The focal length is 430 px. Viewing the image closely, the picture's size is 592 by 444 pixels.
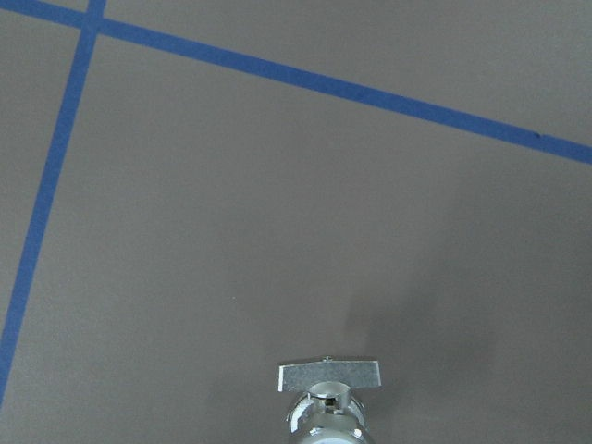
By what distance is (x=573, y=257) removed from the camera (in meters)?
0.24

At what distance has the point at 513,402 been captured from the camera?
24.6 cm

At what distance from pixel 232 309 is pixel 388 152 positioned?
127 millimetres

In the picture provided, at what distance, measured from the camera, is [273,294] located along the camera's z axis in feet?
0.81

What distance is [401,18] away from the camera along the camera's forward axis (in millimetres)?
237

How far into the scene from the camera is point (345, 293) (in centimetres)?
24.6

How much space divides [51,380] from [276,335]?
14.1 cm

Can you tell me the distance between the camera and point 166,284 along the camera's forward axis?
251 mm

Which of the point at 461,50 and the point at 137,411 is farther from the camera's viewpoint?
the point at 137,411

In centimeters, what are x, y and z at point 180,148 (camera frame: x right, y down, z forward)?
(-6.5, -4.3, 24.4)

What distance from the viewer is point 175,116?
0.799 ft

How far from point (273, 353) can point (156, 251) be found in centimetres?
9.0

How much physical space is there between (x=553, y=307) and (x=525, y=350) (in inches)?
1.14

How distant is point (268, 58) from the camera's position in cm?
24.2

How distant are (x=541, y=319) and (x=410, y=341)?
0.247ft

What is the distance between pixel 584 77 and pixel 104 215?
0.922 ft

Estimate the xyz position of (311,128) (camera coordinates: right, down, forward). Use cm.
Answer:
(0.9, -5.4, 24.1)

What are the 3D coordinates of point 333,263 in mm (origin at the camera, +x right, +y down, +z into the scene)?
(21, 22, 245)

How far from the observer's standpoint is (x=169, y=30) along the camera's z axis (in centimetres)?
24.4
